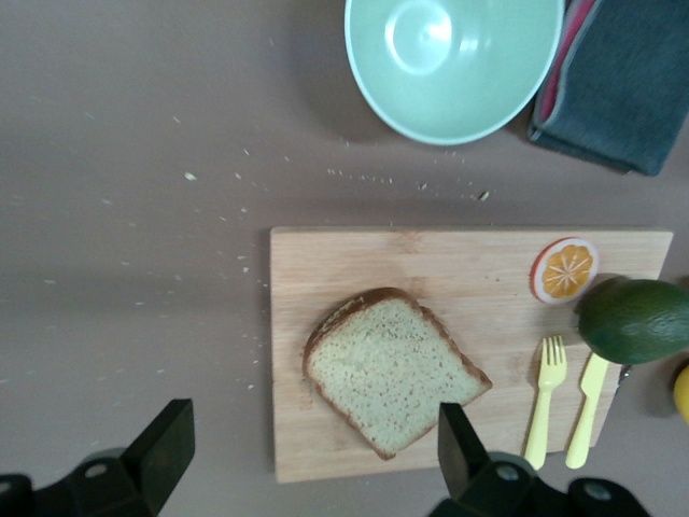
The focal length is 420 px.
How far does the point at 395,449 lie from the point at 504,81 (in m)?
0.297

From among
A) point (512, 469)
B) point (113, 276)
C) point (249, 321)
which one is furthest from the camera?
point (249, 321)

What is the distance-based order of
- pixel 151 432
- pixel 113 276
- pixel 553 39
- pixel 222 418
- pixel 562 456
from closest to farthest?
pixel 151 432 → pixel 553 39 → pixel 113 276 → pixel 222 418 → pixel 562 456

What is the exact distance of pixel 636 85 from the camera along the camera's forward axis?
11.24 inches

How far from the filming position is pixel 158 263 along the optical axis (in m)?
0.294

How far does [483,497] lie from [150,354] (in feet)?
0.953

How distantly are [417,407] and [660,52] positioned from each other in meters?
0.312

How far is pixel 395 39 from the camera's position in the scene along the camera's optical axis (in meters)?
0.254

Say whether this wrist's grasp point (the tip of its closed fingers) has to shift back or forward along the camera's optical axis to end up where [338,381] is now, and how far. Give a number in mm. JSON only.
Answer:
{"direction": "forward", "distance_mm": 157}

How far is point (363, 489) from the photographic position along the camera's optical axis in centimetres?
41.4

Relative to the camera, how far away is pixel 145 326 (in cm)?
31.0

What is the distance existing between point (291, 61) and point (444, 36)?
9.7 centimetres

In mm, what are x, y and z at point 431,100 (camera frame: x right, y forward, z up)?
(53, 262, 100)

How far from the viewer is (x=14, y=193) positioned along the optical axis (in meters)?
0.261

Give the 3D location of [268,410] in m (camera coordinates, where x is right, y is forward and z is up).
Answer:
(-0.068, 0.359, -0.130)

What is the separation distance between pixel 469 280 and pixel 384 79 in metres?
0.163

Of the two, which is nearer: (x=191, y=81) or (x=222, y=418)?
(x=191, y=81)

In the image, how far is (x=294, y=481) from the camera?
377 mm

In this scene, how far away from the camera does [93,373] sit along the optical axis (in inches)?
12.49

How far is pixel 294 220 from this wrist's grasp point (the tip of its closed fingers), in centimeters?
16.3

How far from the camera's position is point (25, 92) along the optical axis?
0.795ft

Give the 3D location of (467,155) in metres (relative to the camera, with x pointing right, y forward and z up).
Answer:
(0.088, 0.302, 0.076)

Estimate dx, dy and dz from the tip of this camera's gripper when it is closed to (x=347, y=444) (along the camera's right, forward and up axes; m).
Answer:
(0.011, 0.207, -0.104)

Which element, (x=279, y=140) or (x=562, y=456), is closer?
(x=279, y=140)

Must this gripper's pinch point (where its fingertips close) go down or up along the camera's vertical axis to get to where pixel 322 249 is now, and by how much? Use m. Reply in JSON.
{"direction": "up", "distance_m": 0.067}

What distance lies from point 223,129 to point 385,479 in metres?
0.357

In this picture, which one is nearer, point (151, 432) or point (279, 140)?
point (151, 432)
